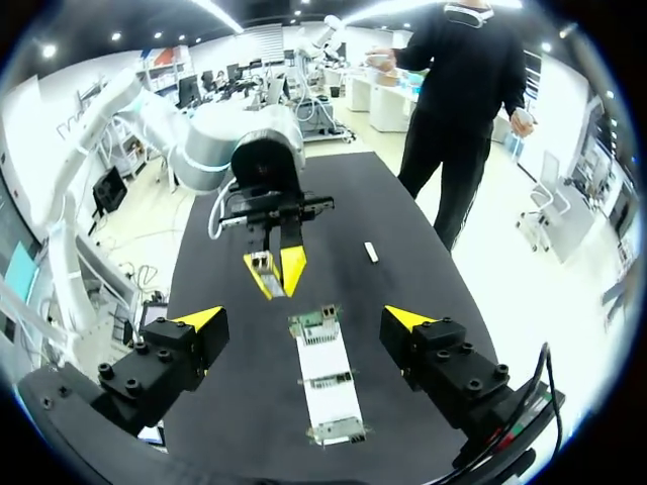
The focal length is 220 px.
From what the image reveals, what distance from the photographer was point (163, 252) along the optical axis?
1.524m

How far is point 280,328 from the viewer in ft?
1.203

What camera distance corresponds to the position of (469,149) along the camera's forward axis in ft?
2.148

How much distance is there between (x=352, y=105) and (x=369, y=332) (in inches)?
159.76

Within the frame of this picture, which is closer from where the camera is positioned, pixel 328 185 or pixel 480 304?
pixel 328 185

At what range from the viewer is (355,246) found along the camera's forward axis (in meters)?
0.482

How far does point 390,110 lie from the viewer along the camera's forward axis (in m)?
2.538

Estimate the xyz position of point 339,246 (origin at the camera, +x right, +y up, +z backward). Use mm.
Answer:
(63, -24, -485)

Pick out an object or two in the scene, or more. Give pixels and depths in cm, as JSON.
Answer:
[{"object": "module", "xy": [261, 265], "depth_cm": 14.7}, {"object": "stand", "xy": [329, 379], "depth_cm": 19.1}]

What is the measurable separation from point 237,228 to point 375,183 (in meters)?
0.430

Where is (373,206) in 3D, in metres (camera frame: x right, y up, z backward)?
(0.169, 0.079, -0.562)

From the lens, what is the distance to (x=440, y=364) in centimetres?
5.3

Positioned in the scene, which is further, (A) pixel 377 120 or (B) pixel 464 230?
(A) pixel 377 120

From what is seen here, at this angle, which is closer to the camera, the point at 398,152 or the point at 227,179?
the point at 227,179

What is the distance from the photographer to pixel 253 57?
3.553 meters

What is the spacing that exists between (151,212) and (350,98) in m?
3.730

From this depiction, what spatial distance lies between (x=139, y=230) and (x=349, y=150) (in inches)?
101.64

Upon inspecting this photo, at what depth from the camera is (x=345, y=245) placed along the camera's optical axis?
1.594 feet
